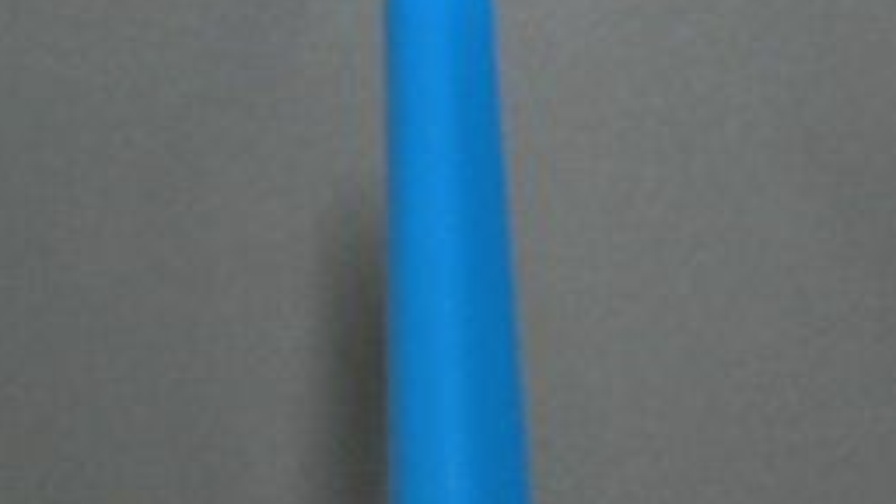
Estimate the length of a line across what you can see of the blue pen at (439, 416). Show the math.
Actual size ≈ 1.4 cm
Edges: (392, 420), (521, 410)
Apparent size = √((521 - 392)² + (420 - 410)²) = 129 px
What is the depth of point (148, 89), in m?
0.291
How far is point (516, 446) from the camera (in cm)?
17.1
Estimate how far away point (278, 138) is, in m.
0.289
